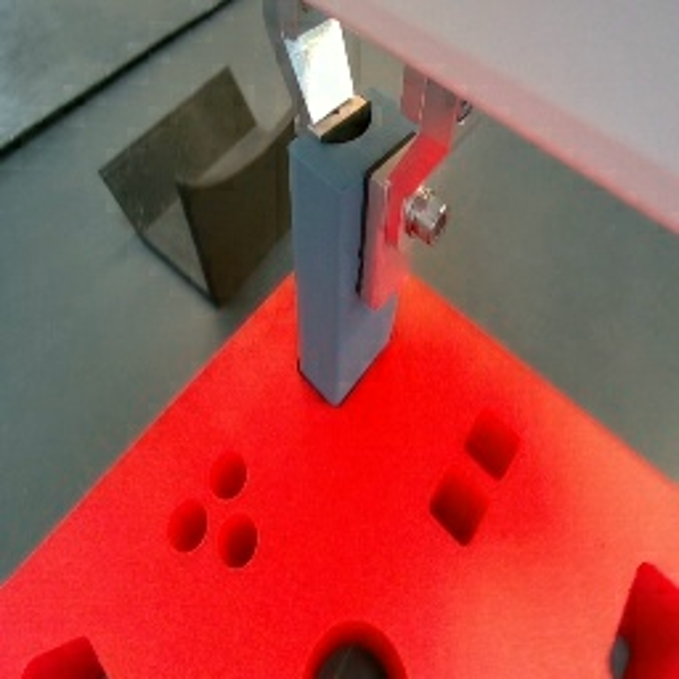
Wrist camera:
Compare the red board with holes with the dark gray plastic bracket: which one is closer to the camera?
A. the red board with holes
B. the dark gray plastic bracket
A
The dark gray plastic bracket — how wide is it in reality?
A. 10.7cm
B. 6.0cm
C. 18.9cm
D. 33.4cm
A
